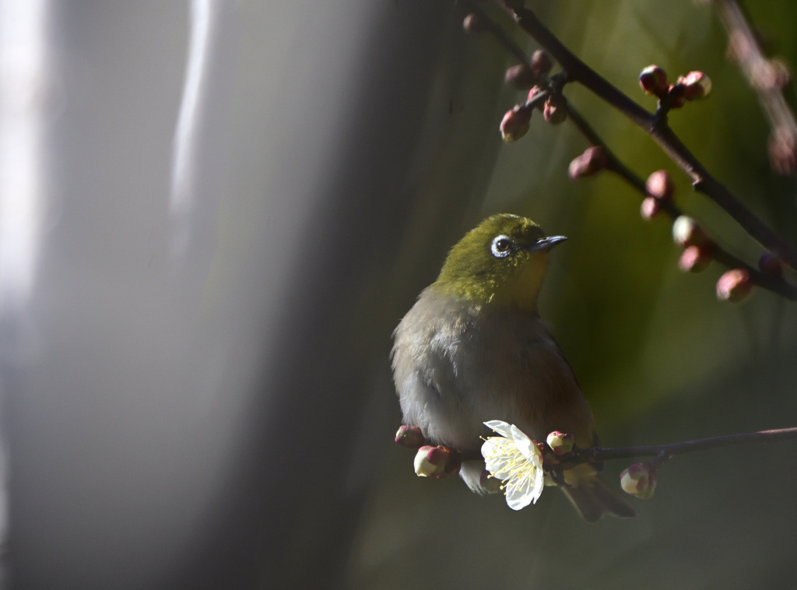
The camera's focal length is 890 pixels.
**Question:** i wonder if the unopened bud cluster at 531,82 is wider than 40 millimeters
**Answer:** no

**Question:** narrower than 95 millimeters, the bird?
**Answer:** yes

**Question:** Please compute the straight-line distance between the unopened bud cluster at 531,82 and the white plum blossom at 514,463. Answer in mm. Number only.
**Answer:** 93

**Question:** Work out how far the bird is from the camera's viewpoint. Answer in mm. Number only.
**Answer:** 248

